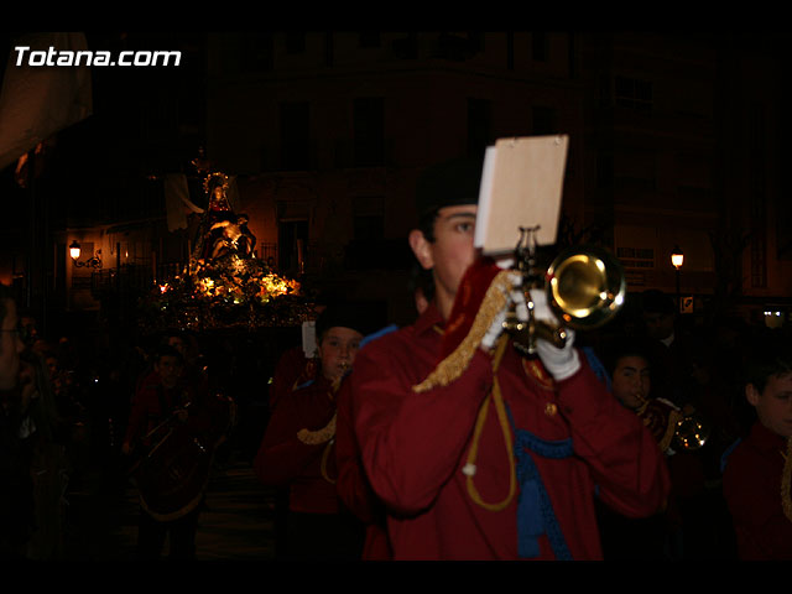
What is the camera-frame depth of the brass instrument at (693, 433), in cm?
696.9
